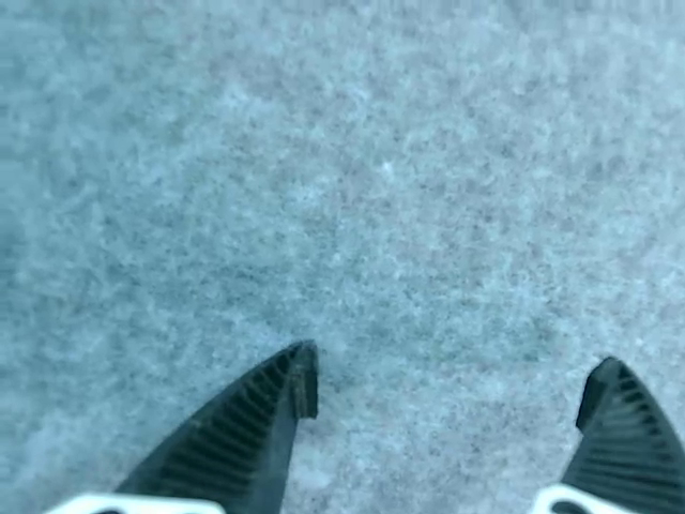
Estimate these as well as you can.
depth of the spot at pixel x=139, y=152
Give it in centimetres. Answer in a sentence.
The distance between the lens and the spot at pixel x=139, y=152 is 10.9 cm.

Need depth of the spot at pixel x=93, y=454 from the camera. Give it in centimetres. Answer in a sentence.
The spot at pixel x=93, y=454 appears at a camera distance of 11.1 cm.

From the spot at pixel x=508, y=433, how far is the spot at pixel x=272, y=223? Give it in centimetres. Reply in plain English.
Straight-line distance, the spot at pixel x=508, y=433 to the spot at pixel x=272, y=223: 8.3 cm.

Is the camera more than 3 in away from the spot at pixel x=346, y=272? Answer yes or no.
yes

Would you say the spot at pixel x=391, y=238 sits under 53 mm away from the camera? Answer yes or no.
no

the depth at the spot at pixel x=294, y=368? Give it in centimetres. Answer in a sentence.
In camera coordinates, the spot at pixel x=294, y=368 has a depth of 10.3 cm.

